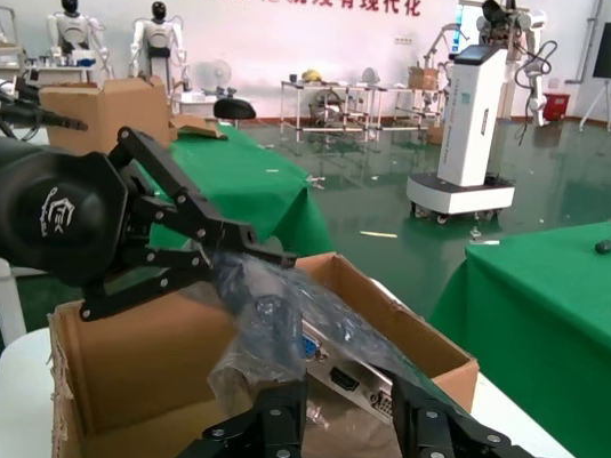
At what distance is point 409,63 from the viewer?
19.665ft

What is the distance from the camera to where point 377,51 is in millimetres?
5797

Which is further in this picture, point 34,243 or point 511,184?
point 511,184

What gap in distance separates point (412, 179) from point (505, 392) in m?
2.331

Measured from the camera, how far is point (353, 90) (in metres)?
5.770

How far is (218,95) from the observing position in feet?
14.945

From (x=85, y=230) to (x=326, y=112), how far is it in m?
5.615

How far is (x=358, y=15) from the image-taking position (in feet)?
18.177

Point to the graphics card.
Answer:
[346,377]

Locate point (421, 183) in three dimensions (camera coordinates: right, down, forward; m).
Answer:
(0.807, -0.317, 3.062)

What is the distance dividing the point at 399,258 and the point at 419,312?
56.3 centimetres

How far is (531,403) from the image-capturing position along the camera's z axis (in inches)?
33.71

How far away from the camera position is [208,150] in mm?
1748

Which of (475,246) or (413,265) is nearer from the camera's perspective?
(475,246)

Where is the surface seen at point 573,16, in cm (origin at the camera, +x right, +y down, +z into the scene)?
(409.6, -324.6, 648.4)

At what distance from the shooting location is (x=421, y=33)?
231.78 inches

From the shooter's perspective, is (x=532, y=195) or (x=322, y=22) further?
(x=322, y=22)

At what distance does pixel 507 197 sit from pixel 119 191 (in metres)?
3.156
